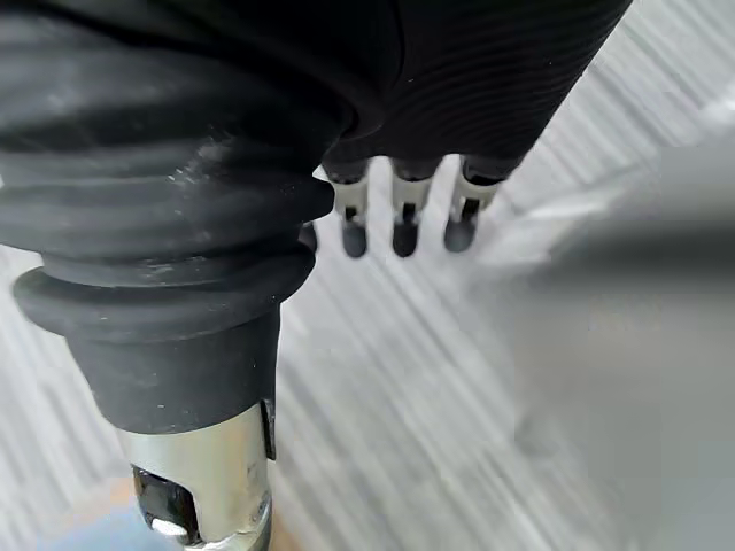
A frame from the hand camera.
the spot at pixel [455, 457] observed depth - 56.4 centimetres
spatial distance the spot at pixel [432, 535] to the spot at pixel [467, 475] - 12.2 centimetres
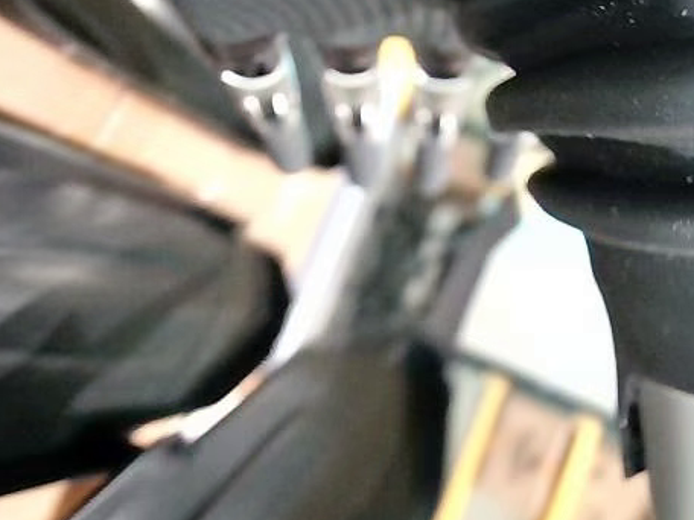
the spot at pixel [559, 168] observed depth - 7.0 centimetres
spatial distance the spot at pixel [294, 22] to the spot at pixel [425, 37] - 2.8 centimetres
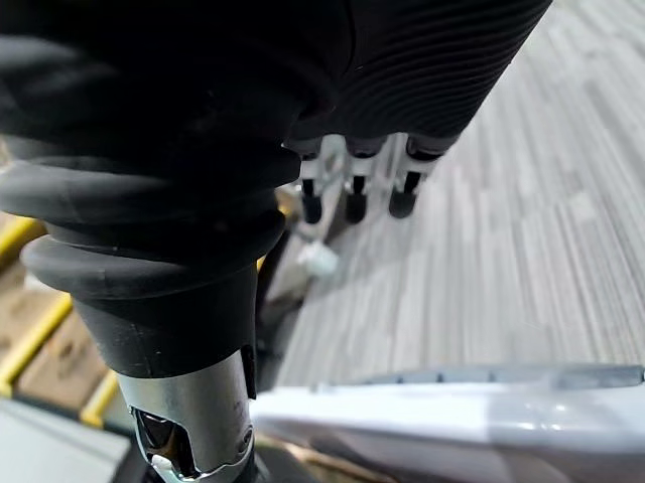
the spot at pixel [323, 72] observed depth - 6.2 centimetres
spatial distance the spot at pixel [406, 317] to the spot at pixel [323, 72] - 92.6 centimetres
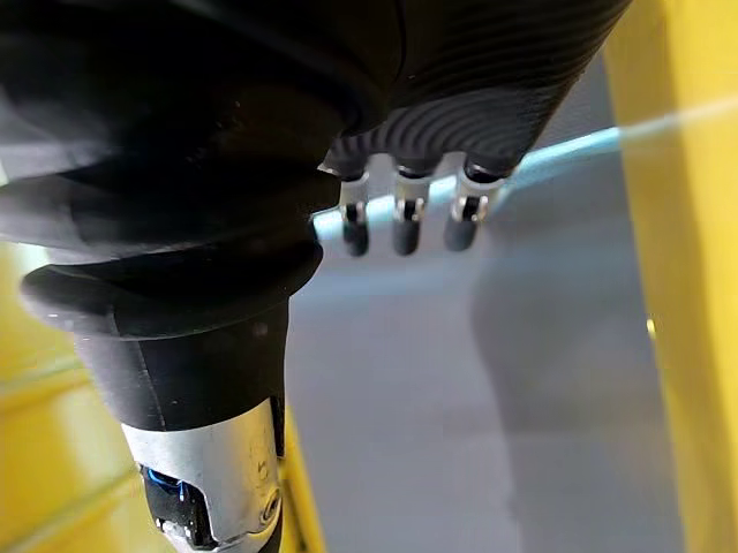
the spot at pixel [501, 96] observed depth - 7.9 centimetres
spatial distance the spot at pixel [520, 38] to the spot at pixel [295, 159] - 4.8 centimetres
